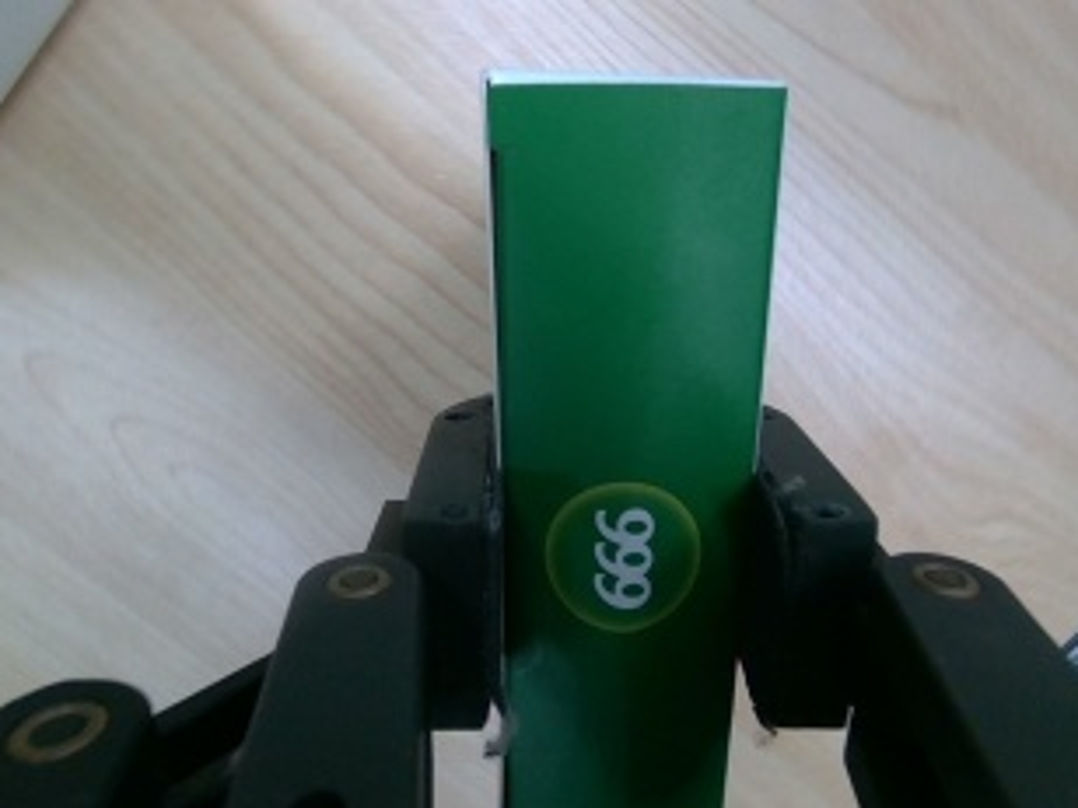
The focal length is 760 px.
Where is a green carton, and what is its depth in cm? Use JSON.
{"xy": [631, 159], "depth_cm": 7.6}
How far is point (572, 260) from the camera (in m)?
0.079
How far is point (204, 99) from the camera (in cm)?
20.5
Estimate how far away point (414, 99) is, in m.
0.206
